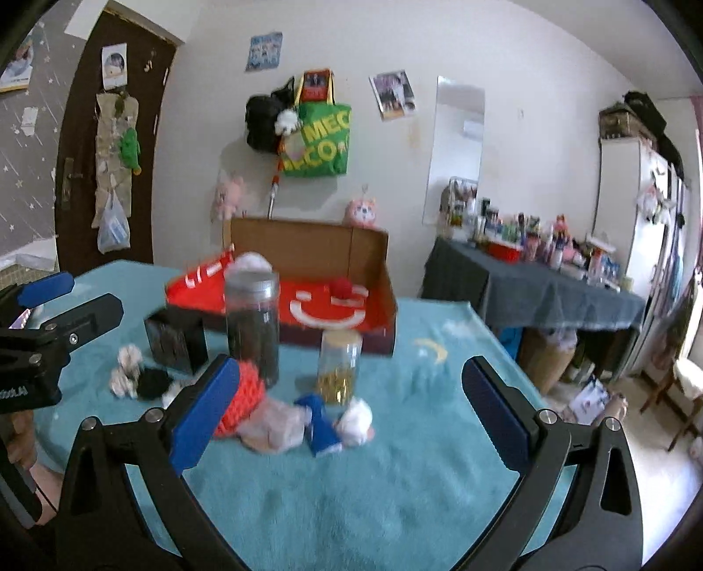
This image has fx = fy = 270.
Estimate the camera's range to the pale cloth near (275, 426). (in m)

about 0.201 m

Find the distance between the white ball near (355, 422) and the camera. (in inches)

about 8.7 in

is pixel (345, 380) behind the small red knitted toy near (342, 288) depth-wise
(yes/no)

no

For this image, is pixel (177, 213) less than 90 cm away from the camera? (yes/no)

no

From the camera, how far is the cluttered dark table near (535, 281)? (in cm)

about 78.7 cm

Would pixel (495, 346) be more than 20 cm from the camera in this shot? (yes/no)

yes

